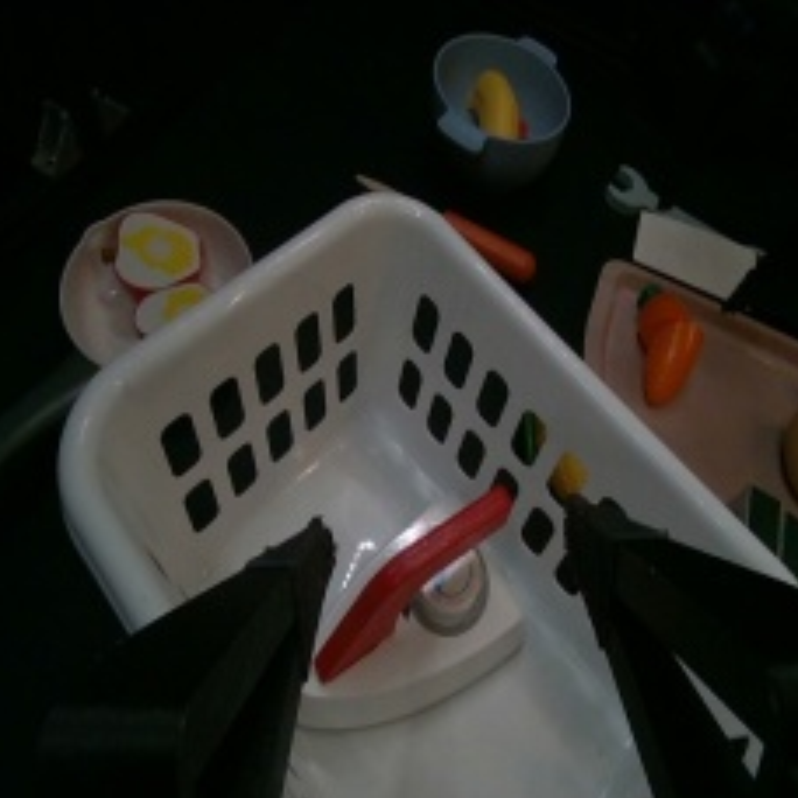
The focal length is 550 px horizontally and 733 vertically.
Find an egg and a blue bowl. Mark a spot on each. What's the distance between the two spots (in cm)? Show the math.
Egg: pixel (152, 264), depth ≈ 36.2 cm
Blue bowl: pixel (540, 96), depth ≈ 49.3 cm
Difference in the image plane ≈ 32.2 cm
Depth difference = 49.3 - 36.2 = 13.1 cm
Straight-line distance = √(difference in the image plane² + depth difference²) = √(32.2² + 13.1²) = 34.8 cm
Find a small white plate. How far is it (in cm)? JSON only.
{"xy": [404, 656], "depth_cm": 27.0}
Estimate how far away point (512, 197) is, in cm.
48.2
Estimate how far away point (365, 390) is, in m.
0.347
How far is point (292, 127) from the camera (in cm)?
47.1
